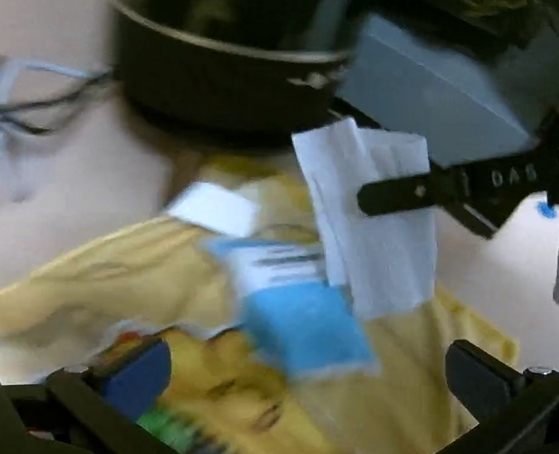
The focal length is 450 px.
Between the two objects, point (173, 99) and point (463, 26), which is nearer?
point (173, 99)

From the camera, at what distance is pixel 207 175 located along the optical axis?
1.180 feet

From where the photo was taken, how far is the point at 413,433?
0.870 ft

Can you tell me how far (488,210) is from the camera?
1.403 ft

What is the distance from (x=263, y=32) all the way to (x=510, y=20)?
0.930 ft

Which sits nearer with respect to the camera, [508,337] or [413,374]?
[413,374]

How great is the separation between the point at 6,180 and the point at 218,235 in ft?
0.614

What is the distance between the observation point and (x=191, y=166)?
0.344 m

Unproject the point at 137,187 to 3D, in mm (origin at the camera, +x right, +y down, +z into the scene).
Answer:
(-118, -33, 363)

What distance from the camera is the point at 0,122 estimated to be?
10.24 inches

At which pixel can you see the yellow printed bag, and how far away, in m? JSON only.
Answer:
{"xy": [76, 295], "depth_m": 0.275}

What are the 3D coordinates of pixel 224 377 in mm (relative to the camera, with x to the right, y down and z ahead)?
(-35, 91, 265)

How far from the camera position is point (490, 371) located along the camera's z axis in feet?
0.343

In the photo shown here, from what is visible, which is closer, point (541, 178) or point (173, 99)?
point (541, 178)

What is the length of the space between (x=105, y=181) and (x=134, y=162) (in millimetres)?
35

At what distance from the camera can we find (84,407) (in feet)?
0.260

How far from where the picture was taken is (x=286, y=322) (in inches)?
9.99

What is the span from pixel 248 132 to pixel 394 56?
0.205 meters
